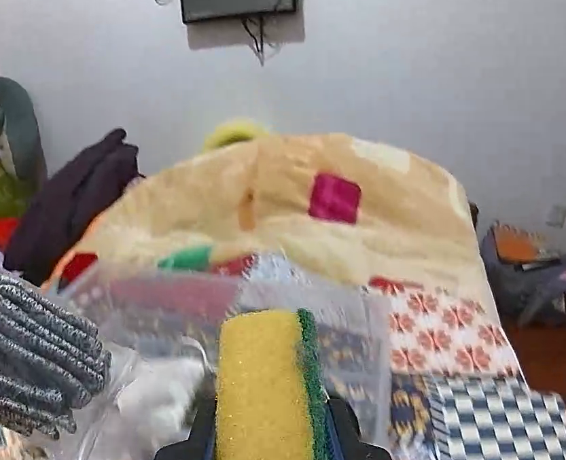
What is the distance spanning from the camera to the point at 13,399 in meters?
0.148

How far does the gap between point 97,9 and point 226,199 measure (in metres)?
1.234

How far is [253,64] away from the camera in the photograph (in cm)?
144.0

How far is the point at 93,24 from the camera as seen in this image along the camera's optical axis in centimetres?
141.6

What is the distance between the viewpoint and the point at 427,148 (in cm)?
147.7

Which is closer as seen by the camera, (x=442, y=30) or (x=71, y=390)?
(x=71, y=390)

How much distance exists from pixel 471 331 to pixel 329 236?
10.38 inches

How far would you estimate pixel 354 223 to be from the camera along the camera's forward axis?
697mm

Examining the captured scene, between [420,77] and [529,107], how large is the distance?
16.92 inches

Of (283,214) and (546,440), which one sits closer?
(546,440)

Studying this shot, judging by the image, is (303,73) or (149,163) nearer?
(303,73)

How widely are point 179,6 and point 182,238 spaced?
43.02 inches

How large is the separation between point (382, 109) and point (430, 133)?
19.4 centimetres

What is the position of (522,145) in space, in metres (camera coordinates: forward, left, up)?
(1.398, -0.899, 0.359)

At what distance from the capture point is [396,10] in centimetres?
128.2

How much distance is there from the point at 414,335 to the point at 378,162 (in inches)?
15.08

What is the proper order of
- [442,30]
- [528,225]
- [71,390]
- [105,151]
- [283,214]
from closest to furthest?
[71,390], [283,214], [105,151], [442,30], [528,225]

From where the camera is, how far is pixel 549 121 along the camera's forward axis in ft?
4.374

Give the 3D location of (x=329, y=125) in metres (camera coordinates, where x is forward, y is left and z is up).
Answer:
(1.500, -0.170, 0.385)

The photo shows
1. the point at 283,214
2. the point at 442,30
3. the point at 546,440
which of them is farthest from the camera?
the point at 442,30

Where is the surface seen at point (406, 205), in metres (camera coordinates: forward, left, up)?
(0.715, -0.215, 0.048)

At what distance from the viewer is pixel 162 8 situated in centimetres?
137.6

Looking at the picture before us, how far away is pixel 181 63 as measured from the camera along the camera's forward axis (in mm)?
1466
